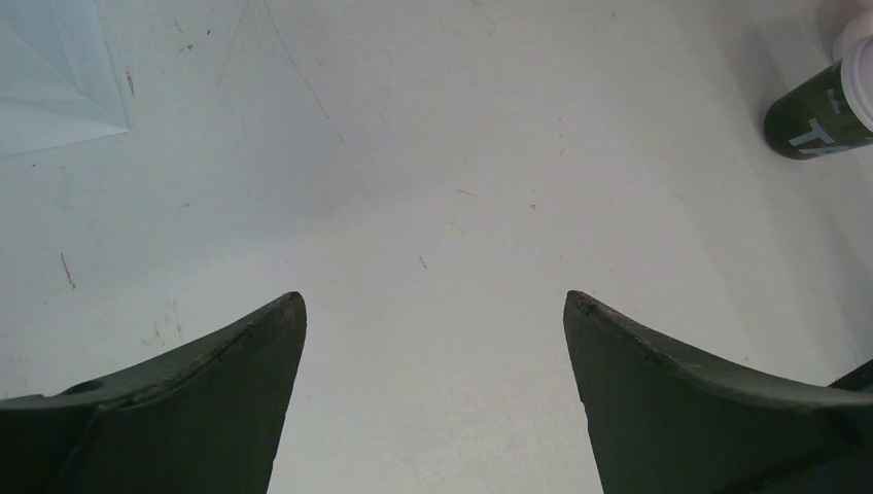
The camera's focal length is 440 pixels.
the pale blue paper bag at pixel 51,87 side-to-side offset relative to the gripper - 21.9 cm to the left
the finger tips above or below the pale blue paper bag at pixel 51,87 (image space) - below
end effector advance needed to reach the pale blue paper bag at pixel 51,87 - 14.9 cm
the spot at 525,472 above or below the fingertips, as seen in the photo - below
